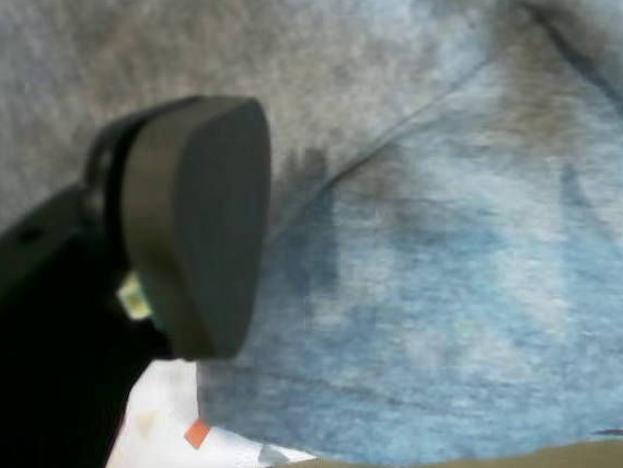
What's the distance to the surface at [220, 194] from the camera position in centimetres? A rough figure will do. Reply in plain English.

The picture puts the surface at [220, 194] at a depth of 9 centimeters.

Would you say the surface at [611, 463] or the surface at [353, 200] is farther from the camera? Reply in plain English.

When the surface at [611, 463] and the surface at [353, 200] are compared by camera distance, the farther is the surface at [611, 463].

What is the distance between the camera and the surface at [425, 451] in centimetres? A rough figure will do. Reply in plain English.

The distance between the lens and the surface at [425, 451] is 21 centimeters.

